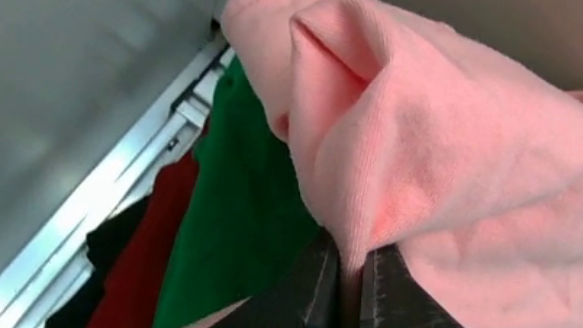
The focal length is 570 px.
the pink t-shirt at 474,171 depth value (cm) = 14
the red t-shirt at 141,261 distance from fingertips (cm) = 20
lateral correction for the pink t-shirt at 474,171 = right
